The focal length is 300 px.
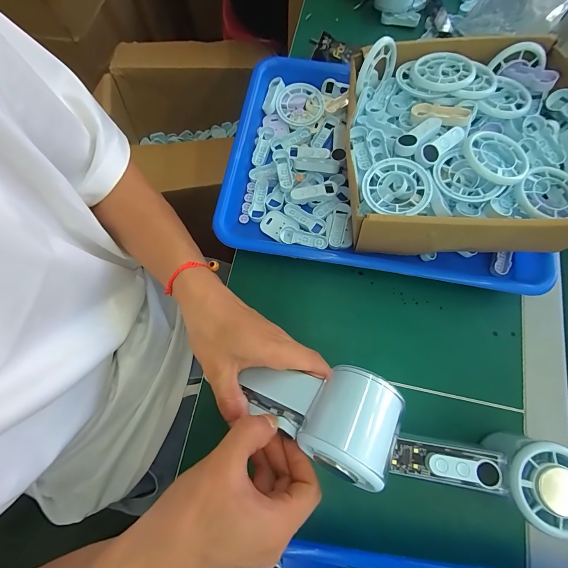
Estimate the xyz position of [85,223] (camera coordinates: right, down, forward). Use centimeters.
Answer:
(-17.1, -5.2, 25.8)

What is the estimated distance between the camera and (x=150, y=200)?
279 mm

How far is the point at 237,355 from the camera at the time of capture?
22.0 cm

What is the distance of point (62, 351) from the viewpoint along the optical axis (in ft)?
0.741

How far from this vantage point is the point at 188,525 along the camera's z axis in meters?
0.158

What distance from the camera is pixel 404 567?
0.216m

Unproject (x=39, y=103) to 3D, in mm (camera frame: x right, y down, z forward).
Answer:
(-174, -129, 213)

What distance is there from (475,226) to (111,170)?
31.4cm

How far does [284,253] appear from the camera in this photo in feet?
0.953

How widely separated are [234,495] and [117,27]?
4.193ft

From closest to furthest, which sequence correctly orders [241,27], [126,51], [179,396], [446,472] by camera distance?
[446,472]
[179,396]
[126,51]
[241,27]

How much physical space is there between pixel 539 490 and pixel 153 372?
340 mm

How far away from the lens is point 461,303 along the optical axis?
0.299 m

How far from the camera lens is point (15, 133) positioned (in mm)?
188

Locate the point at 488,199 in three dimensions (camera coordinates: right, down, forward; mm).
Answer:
(168, -70, 245)

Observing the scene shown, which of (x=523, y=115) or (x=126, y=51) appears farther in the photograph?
(x=126, y=51)

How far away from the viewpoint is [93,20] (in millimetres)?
876

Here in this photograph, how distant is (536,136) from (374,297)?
0.204 m

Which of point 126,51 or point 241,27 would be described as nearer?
point 126,51

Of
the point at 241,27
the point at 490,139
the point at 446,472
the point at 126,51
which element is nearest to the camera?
the point at 446,472

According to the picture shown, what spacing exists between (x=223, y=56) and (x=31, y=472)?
32.96 inches

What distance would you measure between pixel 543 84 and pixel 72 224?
441mm

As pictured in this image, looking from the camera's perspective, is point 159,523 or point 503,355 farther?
point 503,355
